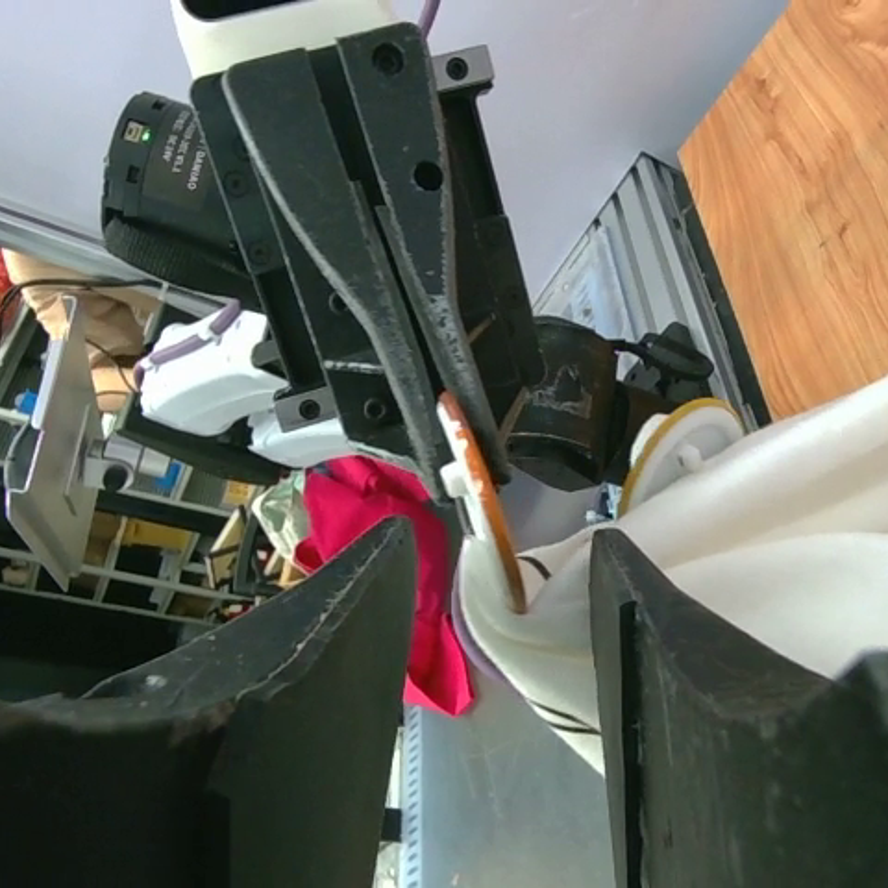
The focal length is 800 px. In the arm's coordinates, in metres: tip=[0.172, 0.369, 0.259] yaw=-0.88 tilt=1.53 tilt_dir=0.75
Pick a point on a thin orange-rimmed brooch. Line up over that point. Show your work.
Thin orange-rimmed brooch: pixel (485, 502)
Spot straight below the gripper: (500, 535)
Offset right in the picture ≈ 0.008 m
Offset up in the picture ≈ 0.001 m
Picture right, in the arm's axes = (cos(yaw), sin(yaw)) = (cos(-0.88), sin(-0.88)) = (0.637, -0.771)
Picture up, in the arm's axes = (-sin(yaw), cos(yaw)) = (0.771, 0.637)
Move = offset right × picture right + offset up × picture up = 0.008 × (0.637, -0.771) + 0.001 × (0.771, 0.637) = (0.006, -0.006) m
New position = tip + move = (0.172, 0.369) + (0.006, -0.006) = (0.178, 0.363) m
Distance to move = √(0.006² + (-0.006)²) = 0.008 m
Already lined up (within 0.02 m)? 0.008 < 0.02, so yes
